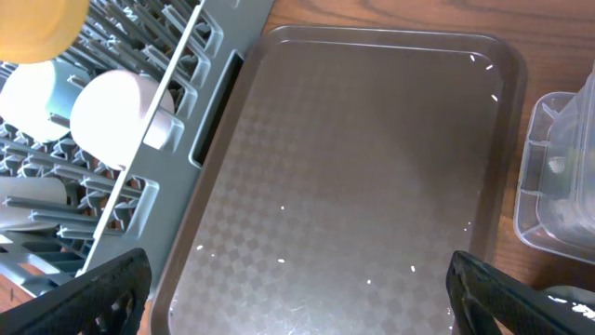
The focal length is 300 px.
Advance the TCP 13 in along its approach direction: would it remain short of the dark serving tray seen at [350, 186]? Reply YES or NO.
NO
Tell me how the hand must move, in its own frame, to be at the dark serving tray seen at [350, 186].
The gripper should go 5.5 cm to the right, 7.5 cm down and 19.9 cm forward.
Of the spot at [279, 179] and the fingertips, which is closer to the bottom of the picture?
The fingertips are closer to the bottom edge than the spot at [279, 179].
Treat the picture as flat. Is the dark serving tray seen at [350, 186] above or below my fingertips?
The dark serving tray seen at [350, 186] appears above the fingertips in the picture.
